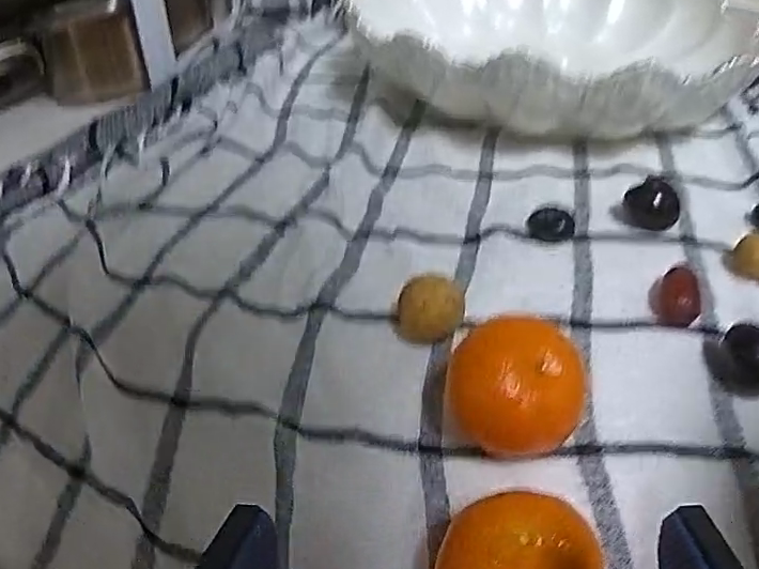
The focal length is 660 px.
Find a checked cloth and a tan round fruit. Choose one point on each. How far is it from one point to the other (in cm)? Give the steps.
Checked cloth: at (133, 337), depth ≈ 25.9 cm
Tan round fruit: at (430, 304), depth ≈ 24.5 cm
Offset in the image plane ≈ 13.1 cm
Depth offset = 25.9 - 24.5 = 1.4 cm
Straight-line distance = sqrt(offset in the image plane^2 + depth offset^2) = sqrt(13.1^2 + 1.4^2) = 13.2 cm
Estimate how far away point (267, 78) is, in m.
0.431
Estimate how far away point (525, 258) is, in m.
0.295
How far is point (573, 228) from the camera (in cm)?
30.2
